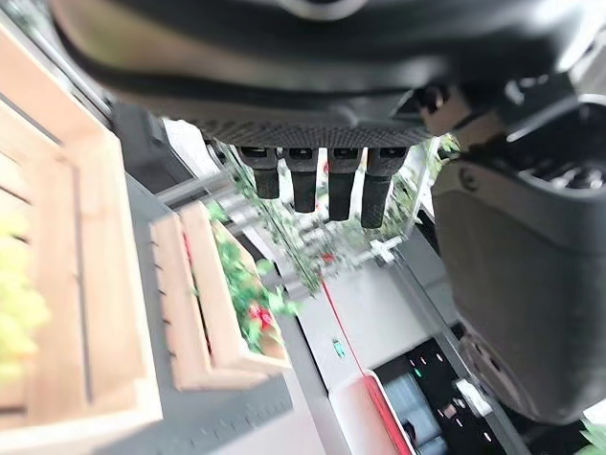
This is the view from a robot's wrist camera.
<question>Need to know the nearer one: pixel [16, 382] or pixel [319, 121].</question>
<answer>pixel [319, 121]</answer>
<question>For the log: distance between pixel [319, 121] and pixel [171, 442]? Report lengths in m. Digits only.</question>
<answer>0.572</answer>
<question>Which of pixel [17, 225] and pixel [493, 135] is at the greater distance from the camera?</question>
<answer>pixel [17, 225]</answer>
<question>What distance is pixel [34, 355] from the camera at? Report lengths in m. Digits only.</question>
<answer>0.311</answer>
<question>Of pixel [171, 442] and pixel [172, 132], which lies nearer to the camera?</question>
<answer>pixel [171, 442]</answer>
<question>I need the actual distance from pixel [493, 135] to pixel [172, 132], not the on-screen one. Report lengths in m. Digits only.</question>
<answer>1.584</answer>
